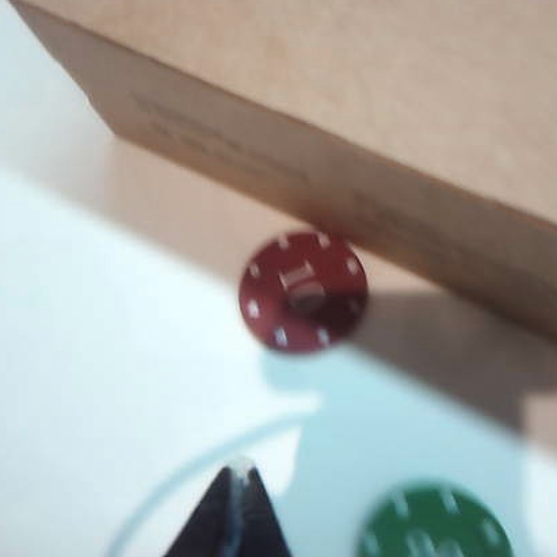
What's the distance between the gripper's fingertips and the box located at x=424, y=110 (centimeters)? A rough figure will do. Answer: 8
